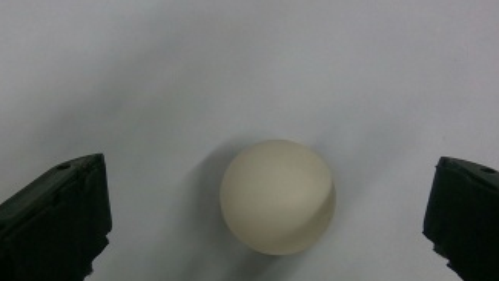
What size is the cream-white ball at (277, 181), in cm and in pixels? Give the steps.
Real span ≈ 3.8 cm
Endpoints: (277, 140), (277, 254)
Span in pixels = 254 - 140 = 114 px
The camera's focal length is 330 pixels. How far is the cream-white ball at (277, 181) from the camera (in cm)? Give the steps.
Depth = focal length * real span / span in pixels = 330 * 3.8 / 114 = 11.0 cm
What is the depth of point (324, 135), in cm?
14.2
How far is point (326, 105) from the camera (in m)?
0.144
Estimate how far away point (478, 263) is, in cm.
7.4
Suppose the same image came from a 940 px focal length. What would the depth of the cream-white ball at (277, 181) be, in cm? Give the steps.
Depth = focal length * real span / span in pixels = 940 * 3.8 / 114 = 31.3 cm
